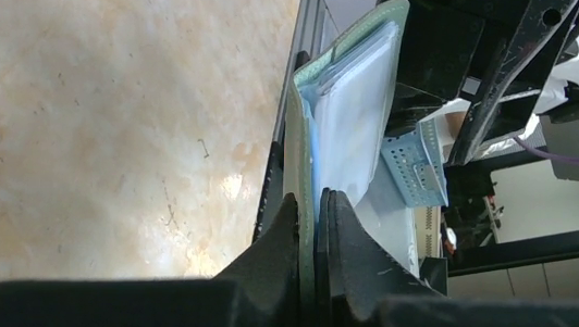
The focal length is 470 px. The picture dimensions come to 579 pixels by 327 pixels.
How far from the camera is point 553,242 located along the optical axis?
416.6 cm

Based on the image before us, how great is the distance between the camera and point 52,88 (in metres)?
0.239

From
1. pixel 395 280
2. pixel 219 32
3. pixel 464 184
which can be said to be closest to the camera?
pixel 395 280

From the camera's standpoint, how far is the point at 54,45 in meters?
0.245

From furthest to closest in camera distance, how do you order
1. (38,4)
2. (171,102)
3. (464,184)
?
1. (464,184)
2. (171,102)
3. (38,4)

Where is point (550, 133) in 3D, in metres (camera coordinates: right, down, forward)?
(0.603, -0.070, 1.045)

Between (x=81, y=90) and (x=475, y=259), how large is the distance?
470.8 centimetres

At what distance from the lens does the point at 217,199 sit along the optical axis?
355 millimetres

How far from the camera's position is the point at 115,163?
0.268 meters

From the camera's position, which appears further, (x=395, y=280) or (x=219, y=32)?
(x=219, y=32)

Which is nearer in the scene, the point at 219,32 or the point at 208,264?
the point at 208,264

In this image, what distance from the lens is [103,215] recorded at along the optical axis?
0.826 feet

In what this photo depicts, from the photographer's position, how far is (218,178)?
1.191ft

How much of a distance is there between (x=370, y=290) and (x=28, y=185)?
18.9cm

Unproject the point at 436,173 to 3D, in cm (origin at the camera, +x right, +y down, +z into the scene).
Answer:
(30.4, 2.0, 95.4)

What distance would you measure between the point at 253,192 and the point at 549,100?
36.6 cm

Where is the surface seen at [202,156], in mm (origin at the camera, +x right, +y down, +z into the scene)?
(-63, -5, 350)

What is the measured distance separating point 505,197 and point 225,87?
5.448 m

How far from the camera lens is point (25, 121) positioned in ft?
0.725

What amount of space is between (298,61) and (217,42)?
19.3cm

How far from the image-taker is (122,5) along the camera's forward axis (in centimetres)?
30.0
